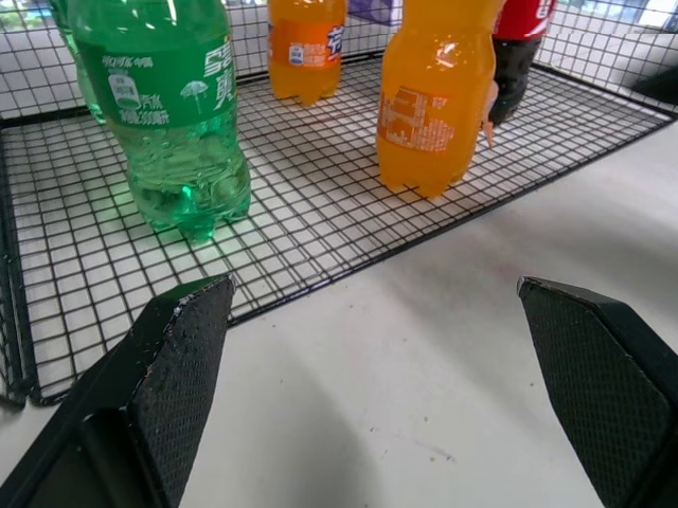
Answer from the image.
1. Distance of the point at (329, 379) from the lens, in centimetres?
16.5 centimetres
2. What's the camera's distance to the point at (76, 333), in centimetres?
17.8 centimetres
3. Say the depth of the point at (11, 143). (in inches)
11.7 inches
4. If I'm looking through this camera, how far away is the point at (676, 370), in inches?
2.4 inches
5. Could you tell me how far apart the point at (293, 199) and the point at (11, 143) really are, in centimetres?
21.8 centimetres
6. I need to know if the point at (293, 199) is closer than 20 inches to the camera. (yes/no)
yes
